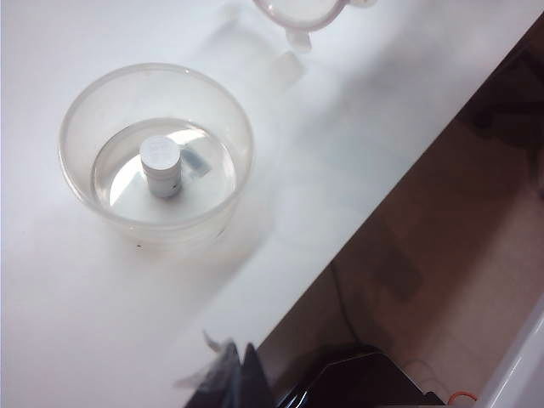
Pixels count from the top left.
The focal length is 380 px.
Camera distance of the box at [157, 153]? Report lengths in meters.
0.317 m, roughly.
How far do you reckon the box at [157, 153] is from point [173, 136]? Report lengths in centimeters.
About 8.6 cm.
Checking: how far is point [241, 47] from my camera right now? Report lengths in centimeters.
46.0 cm.
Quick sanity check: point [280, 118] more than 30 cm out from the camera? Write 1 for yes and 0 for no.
1
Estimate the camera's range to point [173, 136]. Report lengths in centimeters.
The depth is 39.8 cm.
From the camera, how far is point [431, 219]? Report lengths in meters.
It's 1.332 m away.
